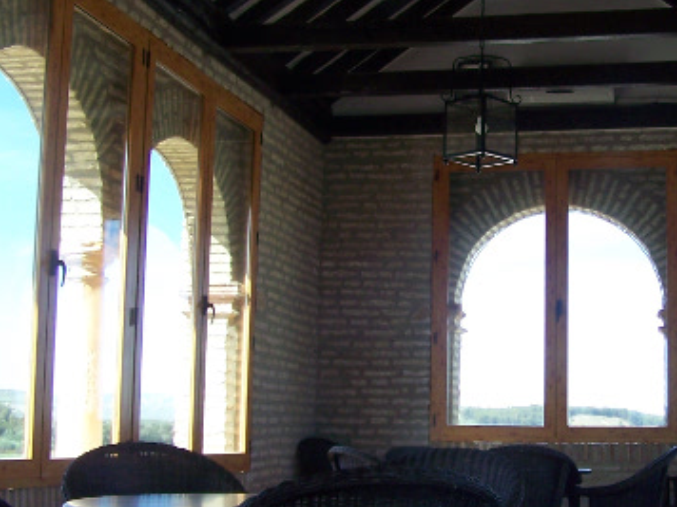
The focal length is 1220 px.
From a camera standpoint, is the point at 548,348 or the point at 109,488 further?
the point at 548,348

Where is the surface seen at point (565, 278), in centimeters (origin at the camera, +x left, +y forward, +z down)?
(-176, 932, 19)

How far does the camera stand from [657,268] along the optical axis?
9174mm

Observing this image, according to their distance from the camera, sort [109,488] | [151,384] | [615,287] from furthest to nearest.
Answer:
[615,287] > [151,384] > [109,488]

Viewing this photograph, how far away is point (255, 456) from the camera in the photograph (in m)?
8.47

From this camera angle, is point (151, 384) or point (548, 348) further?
point (548, 348)

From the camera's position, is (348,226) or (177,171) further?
(348,226)

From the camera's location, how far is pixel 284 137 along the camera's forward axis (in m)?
9.23

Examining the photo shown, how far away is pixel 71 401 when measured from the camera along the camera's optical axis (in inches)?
239

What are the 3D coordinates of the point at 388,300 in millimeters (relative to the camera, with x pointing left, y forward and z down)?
(-410, 9826, 384)

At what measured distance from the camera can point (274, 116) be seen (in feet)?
29.7

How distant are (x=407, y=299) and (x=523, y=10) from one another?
8.05ft

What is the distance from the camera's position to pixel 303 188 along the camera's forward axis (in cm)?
962

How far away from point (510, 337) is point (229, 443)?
2.54 metres

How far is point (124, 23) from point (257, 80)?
1900 mm

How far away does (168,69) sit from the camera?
7.31m

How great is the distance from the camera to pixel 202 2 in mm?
7648

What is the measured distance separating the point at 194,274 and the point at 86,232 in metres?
1.40

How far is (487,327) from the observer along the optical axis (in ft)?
31.2

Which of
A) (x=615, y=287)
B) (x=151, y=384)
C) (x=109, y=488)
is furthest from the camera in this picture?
(x=615, y=287)

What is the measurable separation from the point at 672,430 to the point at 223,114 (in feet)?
13.2

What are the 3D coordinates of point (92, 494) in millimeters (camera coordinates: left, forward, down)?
(778, 3976, 772)

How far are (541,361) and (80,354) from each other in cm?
423
